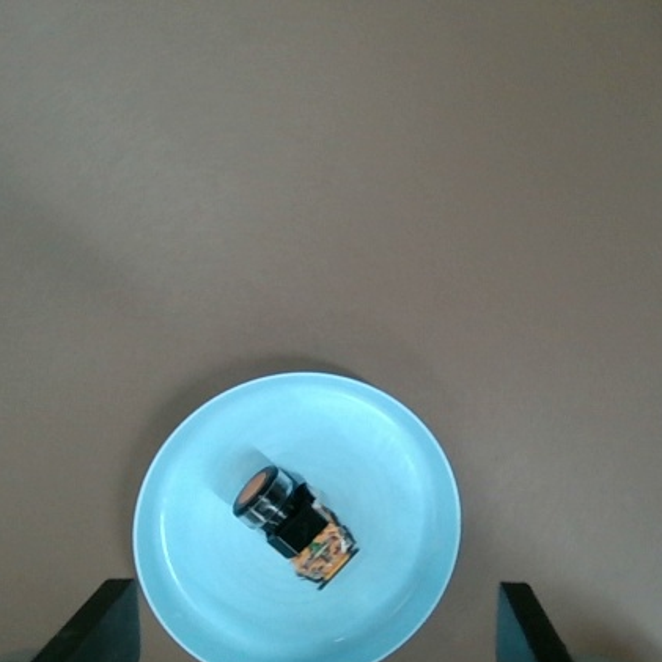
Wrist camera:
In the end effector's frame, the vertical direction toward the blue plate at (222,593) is down.
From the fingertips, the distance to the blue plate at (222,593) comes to 21.5 centimetres.
